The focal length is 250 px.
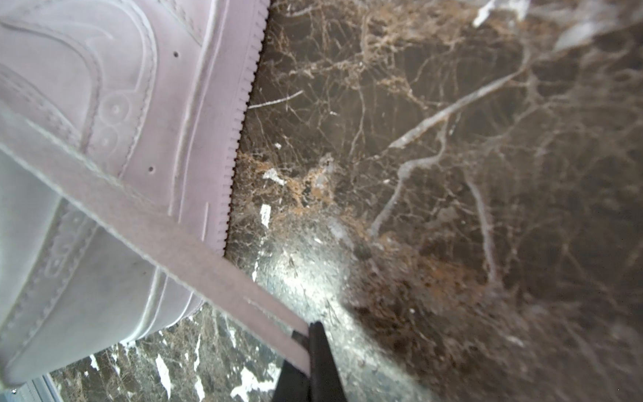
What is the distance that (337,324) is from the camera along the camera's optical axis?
0.378 ft

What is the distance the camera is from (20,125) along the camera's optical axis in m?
0.063

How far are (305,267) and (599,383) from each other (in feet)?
0.337

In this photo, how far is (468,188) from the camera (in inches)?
3.61

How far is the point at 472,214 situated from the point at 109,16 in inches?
5.37

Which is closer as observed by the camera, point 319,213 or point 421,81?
point 421,81

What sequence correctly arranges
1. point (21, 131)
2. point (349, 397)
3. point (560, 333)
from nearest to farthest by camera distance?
point (21, 131)
point (560, 333)
point (349, 397)

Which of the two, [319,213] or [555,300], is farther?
[319,213]

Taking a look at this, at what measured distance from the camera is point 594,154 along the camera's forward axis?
0.257 ft

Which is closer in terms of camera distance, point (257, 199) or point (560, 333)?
point (560, 333)

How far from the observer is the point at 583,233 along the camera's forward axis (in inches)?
3.16

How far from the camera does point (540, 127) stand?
0.271 feet

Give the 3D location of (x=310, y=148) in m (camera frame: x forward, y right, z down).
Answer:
(0.117, -0.006, -0.023)

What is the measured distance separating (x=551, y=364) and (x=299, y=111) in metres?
0.128

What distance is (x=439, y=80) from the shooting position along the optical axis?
0.093m

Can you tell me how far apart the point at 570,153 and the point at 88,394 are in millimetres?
384

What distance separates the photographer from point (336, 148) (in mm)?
111

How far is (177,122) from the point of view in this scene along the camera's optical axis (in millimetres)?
98

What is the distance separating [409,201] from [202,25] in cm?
10.8

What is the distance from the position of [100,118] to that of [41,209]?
0.099 feet

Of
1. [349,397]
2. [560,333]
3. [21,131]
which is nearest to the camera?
[21,131]

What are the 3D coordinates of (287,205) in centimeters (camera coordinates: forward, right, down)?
(12.3, -1.8, 0.2)

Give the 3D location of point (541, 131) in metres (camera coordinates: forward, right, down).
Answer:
(0.083, 0.070, -0.021)
